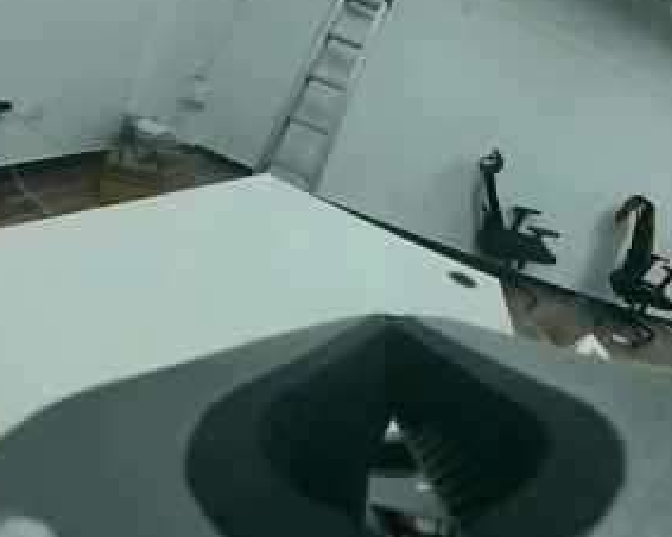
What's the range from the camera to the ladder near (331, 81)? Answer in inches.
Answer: 98.8in
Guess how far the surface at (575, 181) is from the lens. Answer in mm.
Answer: 2664mm
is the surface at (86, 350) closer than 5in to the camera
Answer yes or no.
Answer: no
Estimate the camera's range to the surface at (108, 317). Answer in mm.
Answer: 340mm
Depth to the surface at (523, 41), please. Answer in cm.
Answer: 224.9cm
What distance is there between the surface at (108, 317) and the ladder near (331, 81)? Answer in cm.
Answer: 262.9cm
